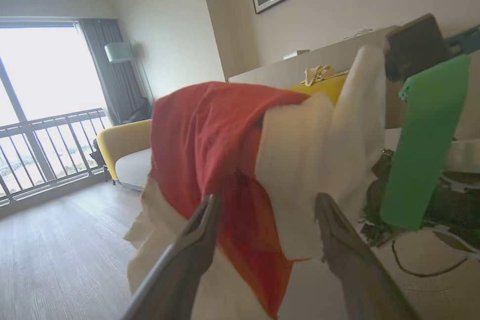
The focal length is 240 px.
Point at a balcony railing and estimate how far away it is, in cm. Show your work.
Pixel: (20, 157)
Endpoints: (25, 122), (38, 188)
Apparent span = sqrt((38 - 25)^2 + (188 - 122)^2) = 67 px
Actual span ≈ 74.3 cm
Depth = focal length * actual span / apparent span = 240 * 74.3 / 67 = 266.1 cm
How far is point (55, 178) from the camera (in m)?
2.780
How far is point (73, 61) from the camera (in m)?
2.834
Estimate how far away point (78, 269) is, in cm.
119.5
